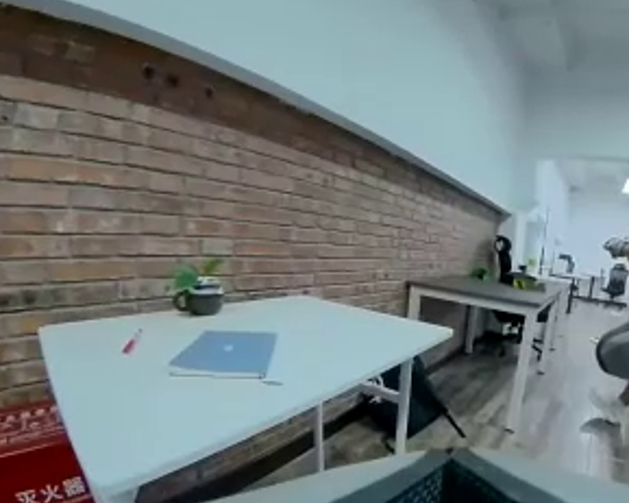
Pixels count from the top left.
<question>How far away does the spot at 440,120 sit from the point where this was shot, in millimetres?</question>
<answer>1777 mm</answer>
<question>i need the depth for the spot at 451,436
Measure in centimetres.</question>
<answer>144.8 cm</answer>
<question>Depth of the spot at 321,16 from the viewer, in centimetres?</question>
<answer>113.0 cm</answer>
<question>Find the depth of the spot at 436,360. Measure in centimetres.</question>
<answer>230.6 cm</answer>
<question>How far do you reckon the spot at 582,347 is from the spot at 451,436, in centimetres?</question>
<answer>266.9 cm</answer>
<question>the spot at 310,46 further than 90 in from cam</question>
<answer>nope</answer>
